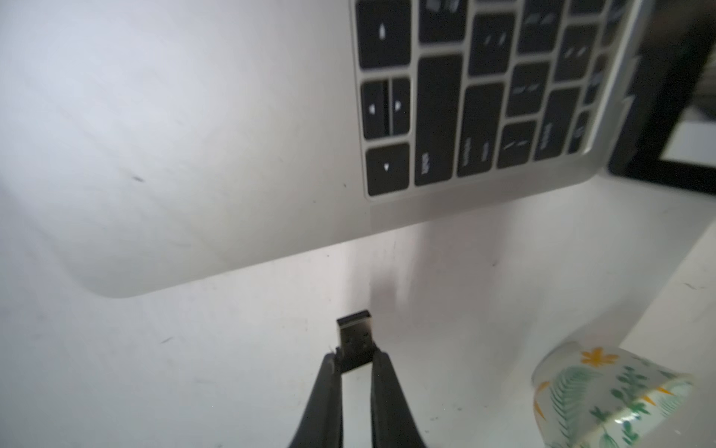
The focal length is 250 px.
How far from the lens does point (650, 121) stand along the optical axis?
0.107m

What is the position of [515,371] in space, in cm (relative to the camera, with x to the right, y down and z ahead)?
(13.7, 12.1, 21.8)

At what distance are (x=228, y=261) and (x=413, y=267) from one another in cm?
8.3

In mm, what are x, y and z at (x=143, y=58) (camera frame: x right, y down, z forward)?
(-54, -38, 63)

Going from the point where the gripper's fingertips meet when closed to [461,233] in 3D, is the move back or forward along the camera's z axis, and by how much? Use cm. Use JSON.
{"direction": "forward", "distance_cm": 2.9}

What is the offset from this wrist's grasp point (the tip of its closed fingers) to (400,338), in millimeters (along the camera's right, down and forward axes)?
(25, 14, 54)

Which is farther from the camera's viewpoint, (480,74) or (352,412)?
(352,412)

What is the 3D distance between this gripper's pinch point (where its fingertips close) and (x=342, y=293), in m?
0.032

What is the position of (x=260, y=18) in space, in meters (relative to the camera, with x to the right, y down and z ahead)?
(-0.026, -0.050, 0.066)

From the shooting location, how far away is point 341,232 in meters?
0.102

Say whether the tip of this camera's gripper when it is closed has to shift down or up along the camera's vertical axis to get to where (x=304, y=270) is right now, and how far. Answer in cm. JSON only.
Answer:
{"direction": "up", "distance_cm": 3.1}

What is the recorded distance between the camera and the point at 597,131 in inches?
4.53

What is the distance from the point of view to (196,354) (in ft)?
0.362

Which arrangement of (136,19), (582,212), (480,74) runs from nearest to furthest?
(136,19) → (480,74) → (582,212)

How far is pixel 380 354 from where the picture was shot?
0.088m

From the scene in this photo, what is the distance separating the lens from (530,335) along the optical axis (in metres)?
0.198

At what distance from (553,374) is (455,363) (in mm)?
100

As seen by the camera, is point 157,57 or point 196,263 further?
point 196,263

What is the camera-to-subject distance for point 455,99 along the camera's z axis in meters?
0.088

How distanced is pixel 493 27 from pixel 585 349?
0.252 m

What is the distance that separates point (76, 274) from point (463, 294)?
169mm

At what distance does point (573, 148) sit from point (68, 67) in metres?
0.177

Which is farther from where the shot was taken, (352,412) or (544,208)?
(352,412)

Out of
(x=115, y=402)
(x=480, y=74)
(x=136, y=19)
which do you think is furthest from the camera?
(x=115, y=402)

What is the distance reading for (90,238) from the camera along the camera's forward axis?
0.253 ft

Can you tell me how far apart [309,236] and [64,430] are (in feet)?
0.436

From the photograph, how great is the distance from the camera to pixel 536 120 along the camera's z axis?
0.102 metres
